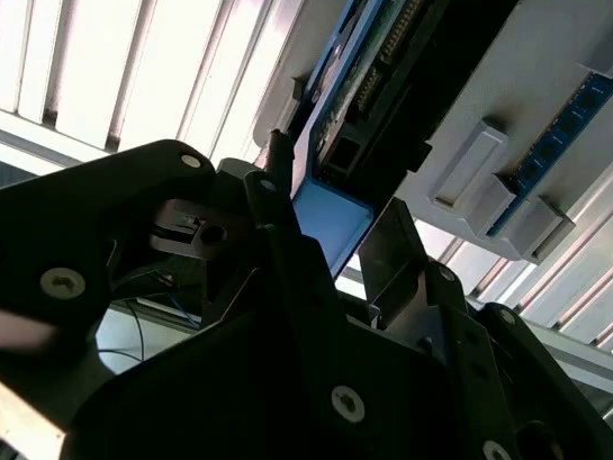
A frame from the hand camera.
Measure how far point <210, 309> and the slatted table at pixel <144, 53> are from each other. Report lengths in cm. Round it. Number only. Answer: 20
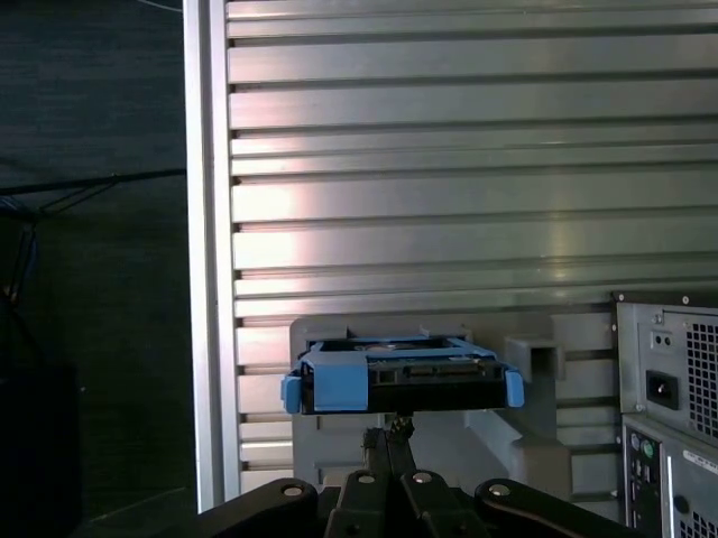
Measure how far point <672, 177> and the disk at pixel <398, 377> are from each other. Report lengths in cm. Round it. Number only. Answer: 33
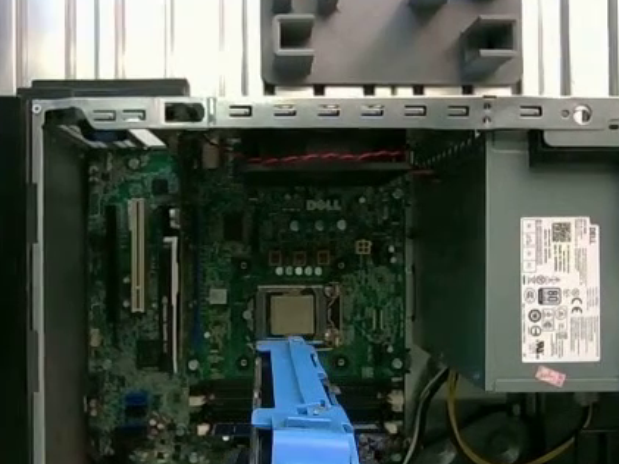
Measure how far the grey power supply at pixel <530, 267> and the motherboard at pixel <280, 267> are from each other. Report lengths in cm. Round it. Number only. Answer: 19
